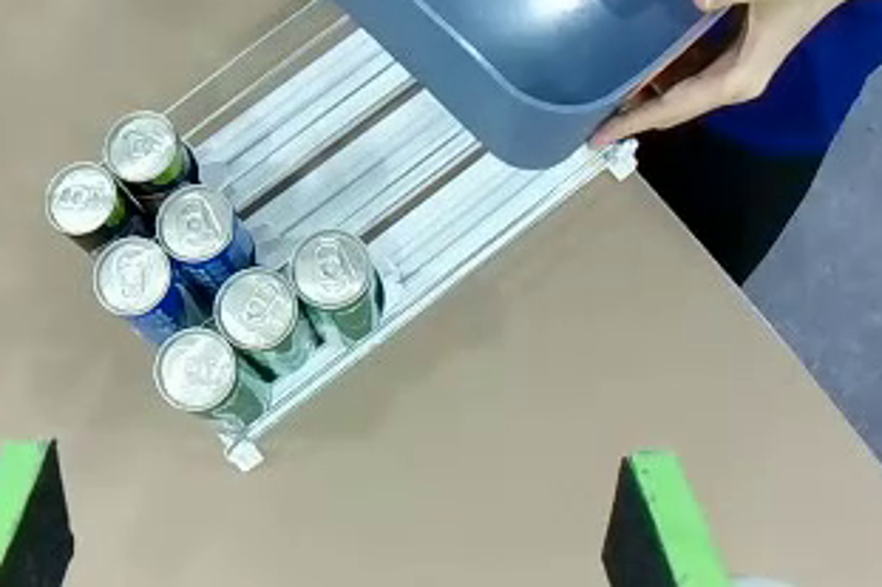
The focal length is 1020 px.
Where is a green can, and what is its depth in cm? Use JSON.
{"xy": [333, 267], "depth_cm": 63.1}
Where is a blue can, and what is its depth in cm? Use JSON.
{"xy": [137, 287], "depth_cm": 63.8}
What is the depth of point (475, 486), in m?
0.711
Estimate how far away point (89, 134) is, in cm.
84.0
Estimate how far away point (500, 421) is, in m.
0.724
